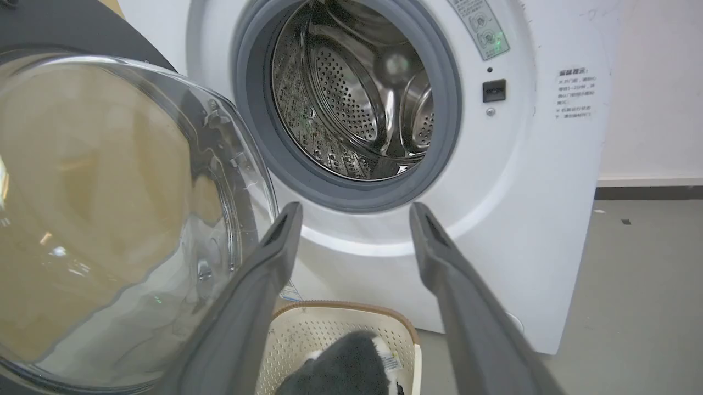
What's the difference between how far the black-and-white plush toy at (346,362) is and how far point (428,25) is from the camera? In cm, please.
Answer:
The black-and-white plush toy at (346,362) sits 16.0 centimeters further back.
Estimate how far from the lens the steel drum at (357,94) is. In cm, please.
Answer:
The depth is 72.4 centimeters.
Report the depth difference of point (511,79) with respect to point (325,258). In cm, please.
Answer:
Roughly -27.1 centimeters.
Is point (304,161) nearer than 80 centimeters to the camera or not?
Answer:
yep
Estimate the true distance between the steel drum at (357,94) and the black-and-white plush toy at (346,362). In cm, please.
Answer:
I'd say 62.0 centimeters.
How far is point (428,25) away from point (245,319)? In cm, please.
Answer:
Approximately 30.6 centimeters.
